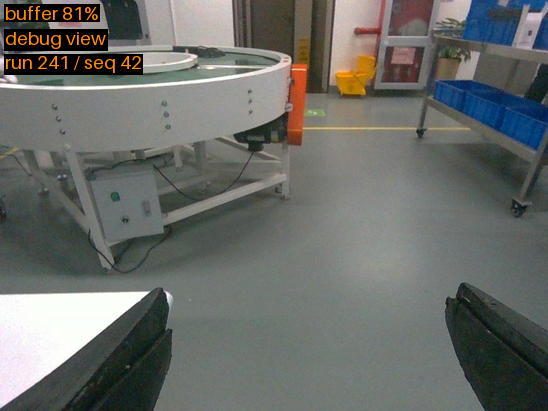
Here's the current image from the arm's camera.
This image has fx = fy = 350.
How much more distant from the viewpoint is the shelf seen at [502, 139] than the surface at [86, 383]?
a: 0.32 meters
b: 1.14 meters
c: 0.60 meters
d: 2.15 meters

d

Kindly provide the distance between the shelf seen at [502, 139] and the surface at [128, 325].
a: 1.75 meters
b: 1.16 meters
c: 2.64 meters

c

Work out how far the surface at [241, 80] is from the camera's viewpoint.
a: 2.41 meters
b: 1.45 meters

b

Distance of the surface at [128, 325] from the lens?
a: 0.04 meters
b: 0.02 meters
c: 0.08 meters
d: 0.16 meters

c

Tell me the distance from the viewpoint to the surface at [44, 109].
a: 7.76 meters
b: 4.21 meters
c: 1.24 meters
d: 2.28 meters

c

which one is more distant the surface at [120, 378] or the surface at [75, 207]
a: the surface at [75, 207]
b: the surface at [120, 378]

a

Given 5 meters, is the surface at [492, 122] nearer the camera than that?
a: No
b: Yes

b

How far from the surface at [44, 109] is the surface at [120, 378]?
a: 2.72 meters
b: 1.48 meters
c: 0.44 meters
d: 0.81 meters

b

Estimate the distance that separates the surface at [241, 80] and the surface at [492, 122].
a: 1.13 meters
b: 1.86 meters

b

